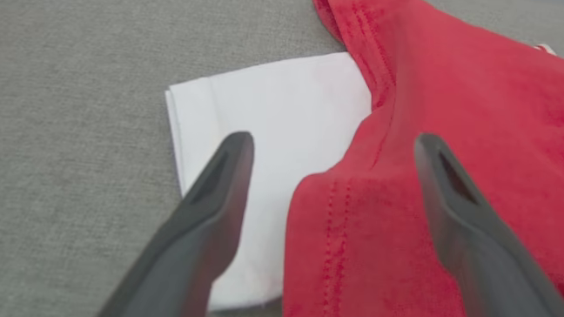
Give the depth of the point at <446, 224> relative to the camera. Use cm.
7.9 centimetres from the camera.
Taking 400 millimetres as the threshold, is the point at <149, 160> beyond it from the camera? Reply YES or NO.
NO
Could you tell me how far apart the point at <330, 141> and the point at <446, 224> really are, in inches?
Roughly 4.3 inches.
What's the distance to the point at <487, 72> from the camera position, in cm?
It's about 17.8 centimetres away.
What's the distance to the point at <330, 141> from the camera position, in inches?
I'd estimate 7.3 inches.
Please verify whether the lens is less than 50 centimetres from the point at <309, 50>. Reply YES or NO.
YES
